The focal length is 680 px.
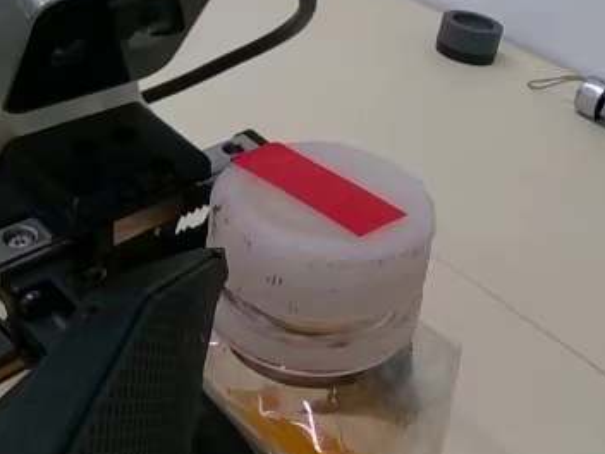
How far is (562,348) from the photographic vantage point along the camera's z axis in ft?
1.152

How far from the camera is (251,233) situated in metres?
0.124

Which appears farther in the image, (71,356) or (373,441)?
(373,441)

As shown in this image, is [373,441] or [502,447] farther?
[502,447]

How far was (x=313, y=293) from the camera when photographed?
120 millimetres

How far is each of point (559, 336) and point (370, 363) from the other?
0.861 feet

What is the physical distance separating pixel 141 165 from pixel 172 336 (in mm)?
90

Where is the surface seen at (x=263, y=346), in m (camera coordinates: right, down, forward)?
(-0.007, 0.023, 0.131)

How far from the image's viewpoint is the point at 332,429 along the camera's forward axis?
131mm

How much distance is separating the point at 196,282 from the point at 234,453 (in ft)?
0.178

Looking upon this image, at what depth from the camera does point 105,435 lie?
2.65 inches

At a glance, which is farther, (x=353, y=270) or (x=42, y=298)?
(x=42, y=298)

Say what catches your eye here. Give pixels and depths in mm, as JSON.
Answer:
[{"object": "cap", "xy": [323, 231], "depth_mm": 122}]

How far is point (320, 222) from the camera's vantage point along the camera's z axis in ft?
0.406

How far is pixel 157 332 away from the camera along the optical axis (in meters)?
0.080

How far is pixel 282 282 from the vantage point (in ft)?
0.397

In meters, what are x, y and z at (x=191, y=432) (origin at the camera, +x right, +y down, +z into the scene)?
(-0.014, 0.026, 0.090)

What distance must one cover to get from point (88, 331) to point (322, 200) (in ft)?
0.206
